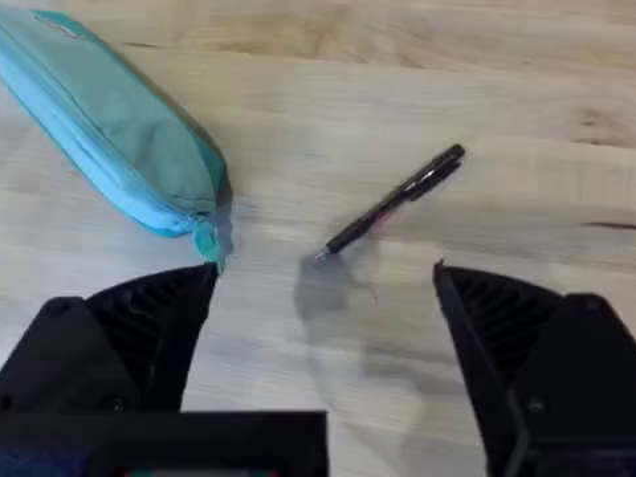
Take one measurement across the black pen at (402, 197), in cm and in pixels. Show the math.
Physical size ≈ 13.6 cm
Edges: (323, 259), (463, 150)
Size in pixels = √((463 - 323)² + (259 - 150)²) = 177 px
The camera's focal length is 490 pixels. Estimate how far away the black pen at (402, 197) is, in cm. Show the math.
Distance from the camera = focal length × physical size / size in pixels = 490 × 13.6 / 177 = 37.6 cm
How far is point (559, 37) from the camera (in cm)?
36.6
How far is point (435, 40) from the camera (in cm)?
37.8
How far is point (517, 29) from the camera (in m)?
0.370
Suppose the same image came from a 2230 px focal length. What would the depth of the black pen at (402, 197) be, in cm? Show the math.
Distance from the camera = focal length × physical size / size in pixels = 2230 × 13.6 / 177 = 171.3 cm
